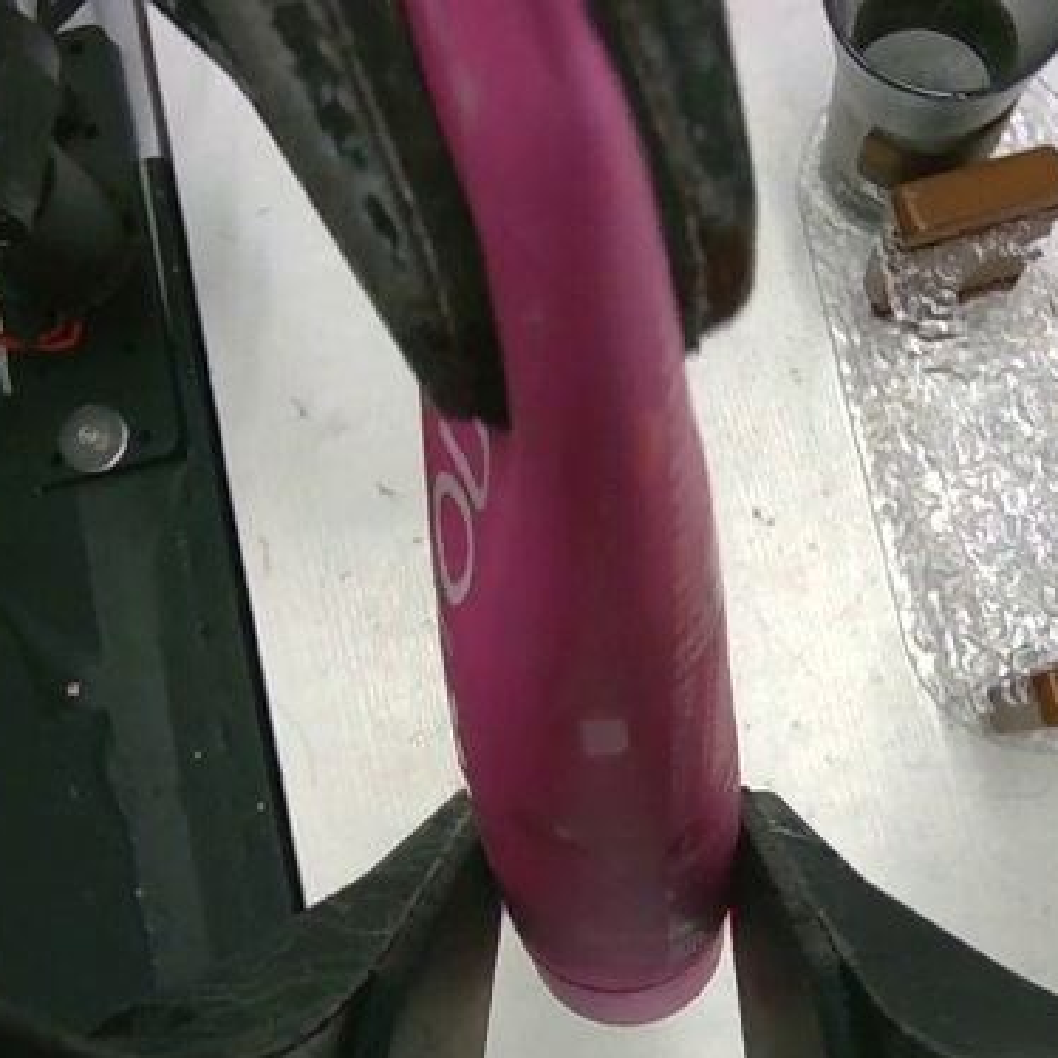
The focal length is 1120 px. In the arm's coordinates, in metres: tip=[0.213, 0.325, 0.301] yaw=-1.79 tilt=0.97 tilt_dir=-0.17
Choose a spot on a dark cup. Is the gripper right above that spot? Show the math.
Dark cup: at (951, 57)
Going straight down, the gripper lands at: (611, 815)
Offset right in the image ~ 0.106 m
Offset up in the image ~ 0.278 m
Image right, in the arm's axes = (cos(yaw), sin(yaw)) = (cos(-1.79), sin(-1.79)) = (-0.217, -0.976)
Image up, in the arm's axes = (-sin(yaw), cos(yaw)) = (0.976, -0.217)
Move = offset right * image right + offset up * image up = 0.106 * (-0.217, -0.976) + 0.278 * (0.976, -0.217) = (0.248, -0.164) m
Goal = tip + move = (0.213, 0.325) + (0.248, -0.164) = (0.461, 0.161) m
Length of the move = sqrt(0.248**2 + (-0.164)**2) = 0.297 m
Lined up (within 0.02 m)? 0.297 >= 0.02, so no
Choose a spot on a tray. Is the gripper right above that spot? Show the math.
Tray: at (1022, 482)
Going straight down, the gripper lands at: (611, 815)
Offset right in the image ~ 0.137 m
Offset up in the image ~ 0.125 m
Image right, in the arm's axes = (cos(yaw), sin(yaw)) = (cos(-1.79), sin(-1.79)) = (-0.217, -0.976)
Image up, in the arm's axes = (-sin(yaw), cos(yaw)) = (0.976, -0.217)
Move = offset right * image right + offset up * image up = 0.137 * (-0.217, -0.976) + 0.125 * (0.976, -0.217) = (0.092, -0.161) m
Goal = tip + move = (0.213, 0.325) + (0.092, -0.161) = (0.305, 0.164) m
Length of the move = sqrt(0.092**2 + (-0.161)**2) = 0.185 m
Lined up (within 0.02 m)? 0.185 >= 0.02, so no
